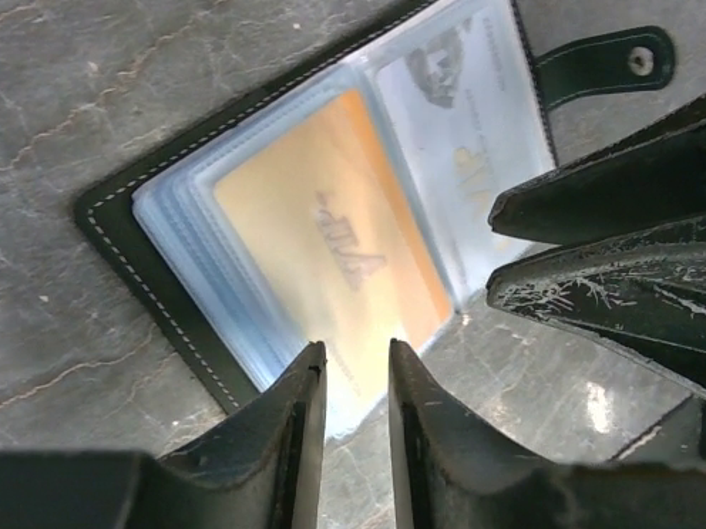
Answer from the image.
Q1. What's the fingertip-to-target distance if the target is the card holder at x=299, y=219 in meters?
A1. 0.041 m.

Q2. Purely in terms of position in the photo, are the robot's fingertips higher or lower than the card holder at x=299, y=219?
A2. Lower.

